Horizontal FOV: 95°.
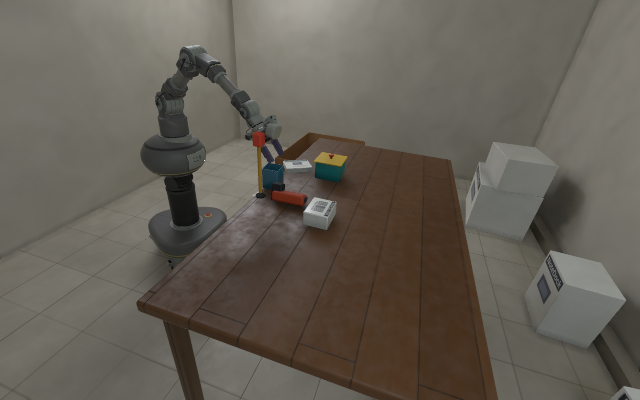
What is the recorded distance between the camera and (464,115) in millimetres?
3202

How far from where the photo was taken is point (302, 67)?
350.1 cm

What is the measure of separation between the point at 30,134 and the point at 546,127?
4.264m

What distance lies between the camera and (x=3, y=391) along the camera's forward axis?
1229mm

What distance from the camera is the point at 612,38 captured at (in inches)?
86.77

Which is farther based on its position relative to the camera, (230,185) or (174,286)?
(230,185)

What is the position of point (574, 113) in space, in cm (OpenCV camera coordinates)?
(215.4, -73.2, 249.4)

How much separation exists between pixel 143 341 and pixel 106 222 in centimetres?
124.9

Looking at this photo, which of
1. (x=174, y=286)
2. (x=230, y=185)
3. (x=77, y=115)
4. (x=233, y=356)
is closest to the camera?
(x=174, y=286)

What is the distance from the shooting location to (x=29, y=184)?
194.2 cm

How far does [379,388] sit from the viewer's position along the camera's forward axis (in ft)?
2.071

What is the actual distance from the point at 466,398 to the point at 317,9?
3571 mm

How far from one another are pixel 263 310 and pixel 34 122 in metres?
2.171

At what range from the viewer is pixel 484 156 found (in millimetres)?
3327

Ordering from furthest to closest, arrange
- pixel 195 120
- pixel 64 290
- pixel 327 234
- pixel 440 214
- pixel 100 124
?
1. pixel 195 120
2. pixel 100 124
3. pixel 64 290
4. pixel 440 214
5. pixel 327 234

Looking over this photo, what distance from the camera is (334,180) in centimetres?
148.9

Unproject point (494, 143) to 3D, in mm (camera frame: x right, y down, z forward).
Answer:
(1494, -484, 2523)

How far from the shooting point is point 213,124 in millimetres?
3634

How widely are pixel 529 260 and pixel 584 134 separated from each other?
107.3 cm

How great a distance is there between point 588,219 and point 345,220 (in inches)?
76.14

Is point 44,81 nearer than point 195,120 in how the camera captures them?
Yes

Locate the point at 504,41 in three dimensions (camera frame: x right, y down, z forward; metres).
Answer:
(1.762, -1.513, 2.814)

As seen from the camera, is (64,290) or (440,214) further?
(64,290)
